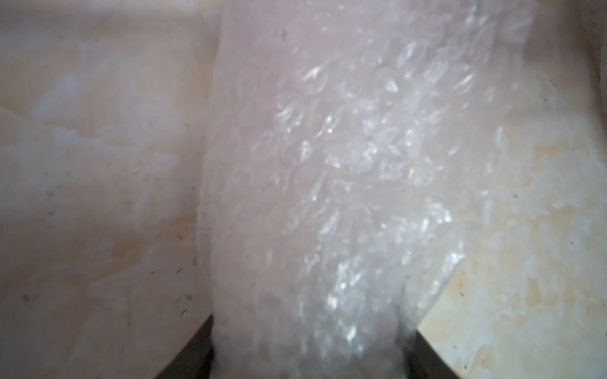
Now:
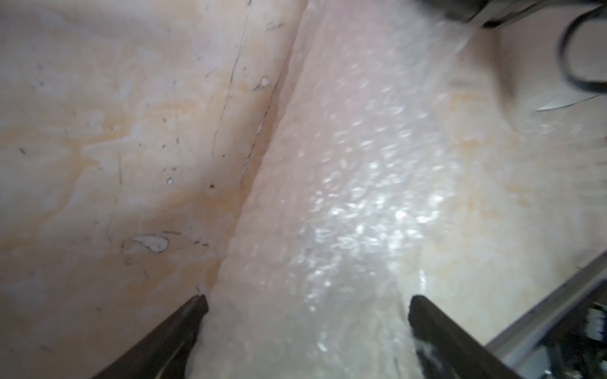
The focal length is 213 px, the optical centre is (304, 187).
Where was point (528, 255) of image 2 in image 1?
out of view
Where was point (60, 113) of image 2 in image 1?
[68, 246]
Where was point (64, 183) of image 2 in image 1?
[68, 332]
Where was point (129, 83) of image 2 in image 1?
[142, 198]
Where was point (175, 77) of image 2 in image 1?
[193, 182]
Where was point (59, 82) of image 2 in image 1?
[69, 209]
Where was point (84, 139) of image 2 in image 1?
[91, 274]
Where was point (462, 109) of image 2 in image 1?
[549, 167]
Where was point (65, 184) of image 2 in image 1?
[69, 334]
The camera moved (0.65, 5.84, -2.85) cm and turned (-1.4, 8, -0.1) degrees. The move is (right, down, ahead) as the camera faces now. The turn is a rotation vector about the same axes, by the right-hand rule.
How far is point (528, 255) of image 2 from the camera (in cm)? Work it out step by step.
In image 1: out of view, so can't triangulate
Estimated depth ≈ 24.5 cm
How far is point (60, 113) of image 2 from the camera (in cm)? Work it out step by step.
In image 1: (68, 246)
Lens distortion: small
Without the rotation = (68, 246) rotated by (1.4, -8, 0.1) degrees = (-9, 251)
Disparity in y = 251 − 113 = 138 px
Pixels from centre = 251 − 187 = 64 px
Depth = (focal length × move down − pixels from centre × move ahead) / disparity = (213 × 5.84 − 64 × (-2.85)) / 138 = (1243.92 − (-182.4)) / 138 = 1426.32 / 138 = 10.3 cm
